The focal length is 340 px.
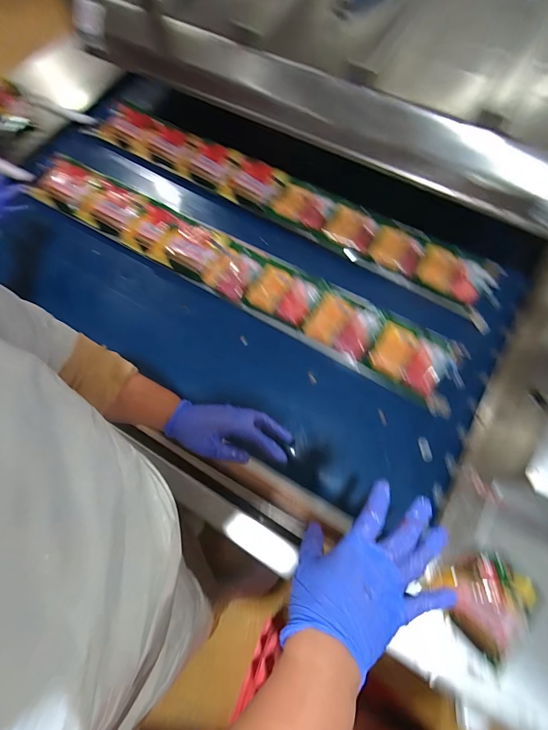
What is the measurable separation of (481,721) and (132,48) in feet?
6.389

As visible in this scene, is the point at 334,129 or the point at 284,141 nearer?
the point at 334,129

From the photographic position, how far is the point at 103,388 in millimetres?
439

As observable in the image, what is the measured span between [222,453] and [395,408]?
1.181 ft

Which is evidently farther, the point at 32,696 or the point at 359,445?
the point at 359,445

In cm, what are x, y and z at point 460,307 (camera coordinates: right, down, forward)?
(40.0, -12.3, 73.0)

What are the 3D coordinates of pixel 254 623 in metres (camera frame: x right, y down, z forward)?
(-0.069, 0.896, 1.177)

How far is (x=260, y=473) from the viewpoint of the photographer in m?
0.628

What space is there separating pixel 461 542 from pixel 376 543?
1.094ft

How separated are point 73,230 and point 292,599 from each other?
884 millimetres

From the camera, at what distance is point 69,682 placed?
18.2 centimetres

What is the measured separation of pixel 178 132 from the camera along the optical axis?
878 mm

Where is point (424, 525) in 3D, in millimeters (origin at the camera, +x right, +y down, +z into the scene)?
(144, 154, 325)

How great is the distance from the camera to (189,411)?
490 mm

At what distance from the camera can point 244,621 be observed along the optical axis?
118.2cm

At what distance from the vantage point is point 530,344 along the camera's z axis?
27.70 inches

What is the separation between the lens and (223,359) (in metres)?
0.733

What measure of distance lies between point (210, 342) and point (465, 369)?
20.63 inches

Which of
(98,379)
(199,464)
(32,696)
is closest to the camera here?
(32,696)

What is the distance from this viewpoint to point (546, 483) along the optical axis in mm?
522

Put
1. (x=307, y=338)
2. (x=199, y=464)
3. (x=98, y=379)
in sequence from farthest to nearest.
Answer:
(x=307, y=338) > (x=199, y=464) > (x=98, y=379)

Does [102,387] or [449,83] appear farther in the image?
[449,83]

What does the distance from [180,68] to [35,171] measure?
0.449 metres
